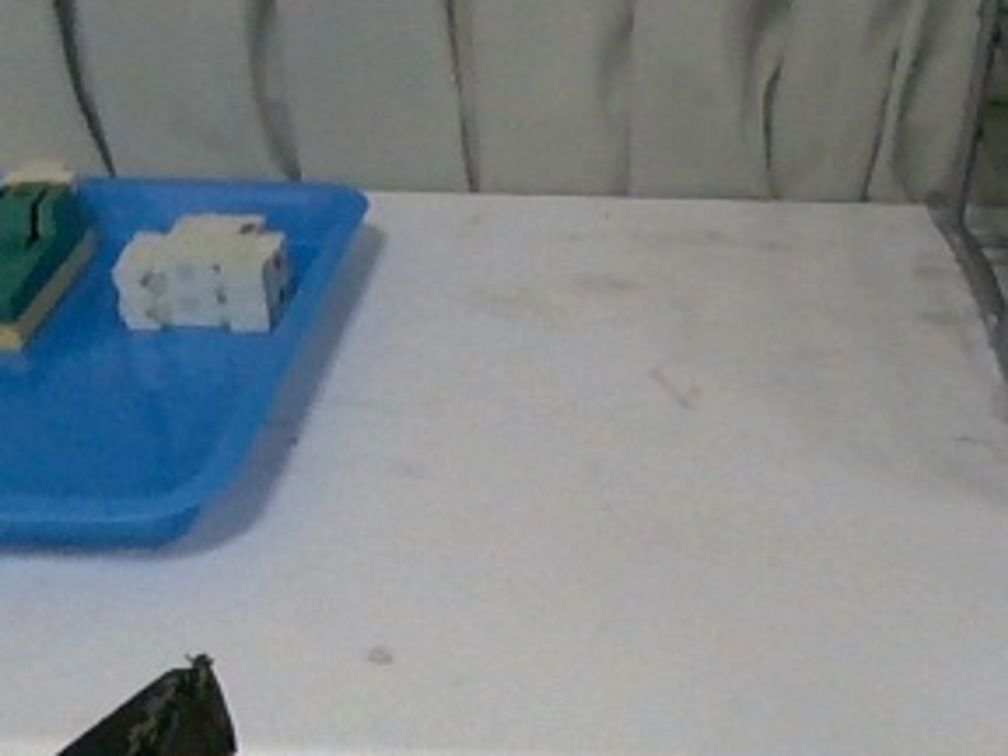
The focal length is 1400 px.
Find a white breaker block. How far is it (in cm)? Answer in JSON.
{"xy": [197, 274], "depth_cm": 67.8}
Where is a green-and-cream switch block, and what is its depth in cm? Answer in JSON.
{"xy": [8, 260], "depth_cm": 69.4}
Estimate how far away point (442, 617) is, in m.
0.513
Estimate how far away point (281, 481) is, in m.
0.586
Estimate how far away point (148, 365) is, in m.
0.666
